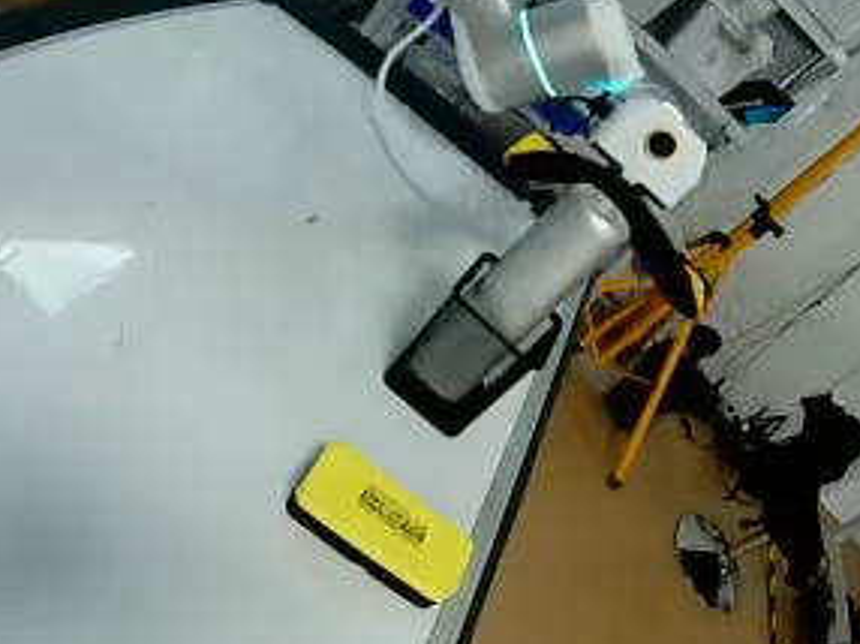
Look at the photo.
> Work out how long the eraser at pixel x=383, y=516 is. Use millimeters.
114 mm, roughly.
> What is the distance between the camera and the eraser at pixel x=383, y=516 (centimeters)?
I'd say 35.8 cm.
